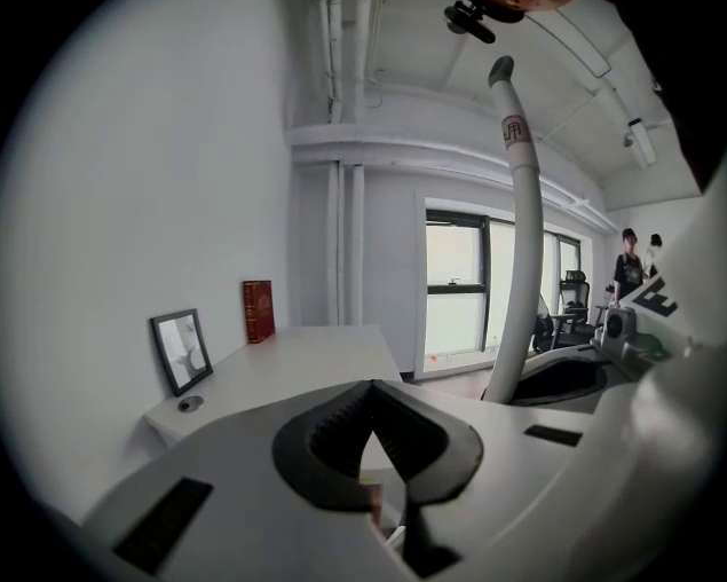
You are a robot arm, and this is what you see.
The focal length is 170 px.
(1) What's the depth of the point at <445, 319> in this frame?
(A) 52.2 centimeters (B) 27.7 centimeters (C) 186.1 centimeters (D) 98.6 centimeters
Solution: C
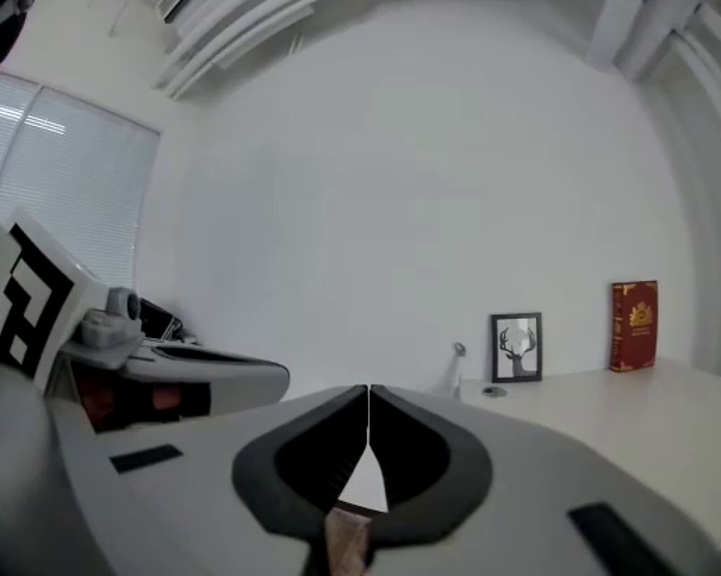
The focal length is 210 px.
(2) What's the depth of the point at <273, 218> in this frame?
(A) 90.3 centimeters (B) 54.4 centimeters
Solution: A
